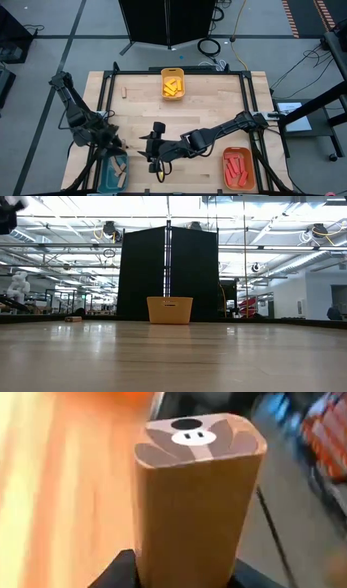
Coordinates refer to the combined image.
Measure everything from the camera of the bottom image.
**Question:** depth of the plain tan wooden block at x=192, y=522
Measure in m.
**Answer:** 0.073 m

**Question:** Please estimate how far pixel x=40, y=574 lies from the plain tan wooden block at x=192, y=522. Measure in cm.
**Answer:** 28.5 cm

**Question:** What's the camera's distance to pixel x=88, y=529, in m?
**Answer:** 0.385 m

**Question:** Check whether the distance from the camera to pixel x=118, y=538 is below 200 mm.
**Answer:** No

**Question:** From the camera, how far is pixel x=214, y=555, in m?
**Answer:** 0.081 m

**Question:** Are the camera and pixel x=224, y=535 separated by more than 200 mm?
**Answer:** No

